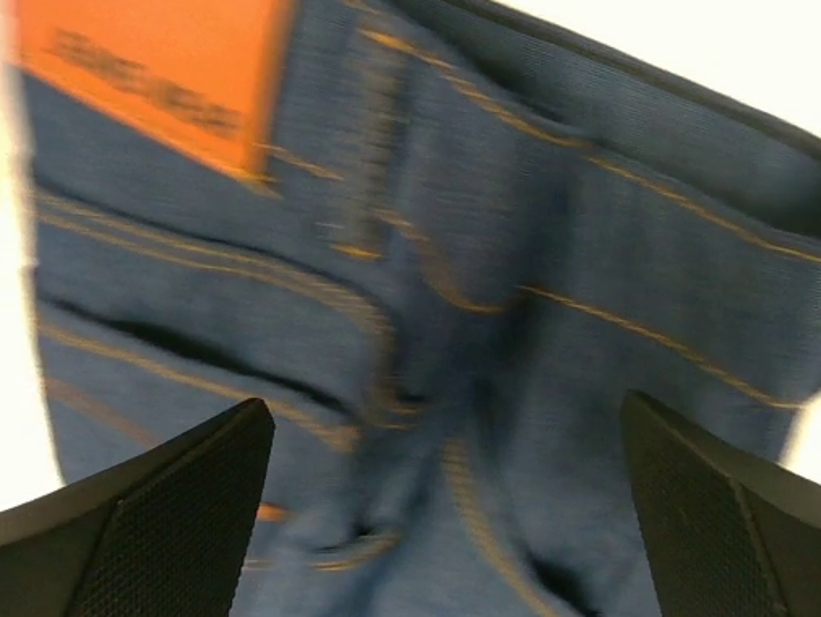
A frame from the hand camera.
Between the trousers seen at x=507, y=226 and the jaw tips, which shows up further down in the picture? The jaw tips.
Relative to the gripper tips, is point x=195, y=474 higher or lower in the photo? Lower.
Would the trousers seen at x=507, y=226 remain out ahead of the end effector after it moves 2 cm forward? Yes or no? Yes.
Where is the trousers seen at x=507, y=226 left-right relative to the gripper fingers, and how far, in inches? 0.6 in to the right.
